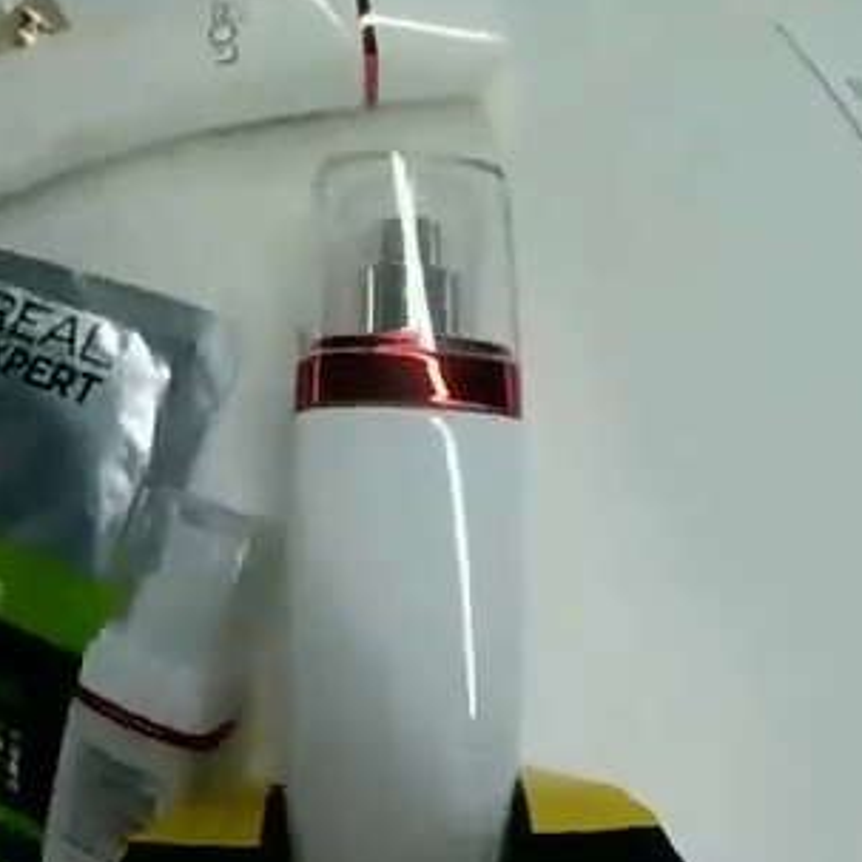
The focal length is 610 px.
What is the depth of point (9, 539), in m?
0.12
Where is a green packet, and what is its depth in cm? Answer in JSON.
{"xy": [18, 408], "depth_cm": 11.8}
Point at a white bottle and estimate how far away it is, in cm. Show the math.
Position in the image: (405, 544)
Edges: (288, 587), (522, 587)
Size in the image = 522 - 288 = 234 px
Actual size ≈ 3.9 cm
Depth = focal length * actual size / size in the image = 610 * 3.9 / 234 = 10.2 cm
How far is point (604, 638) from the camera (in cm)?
12.9
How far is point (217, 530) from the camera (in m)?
0.12
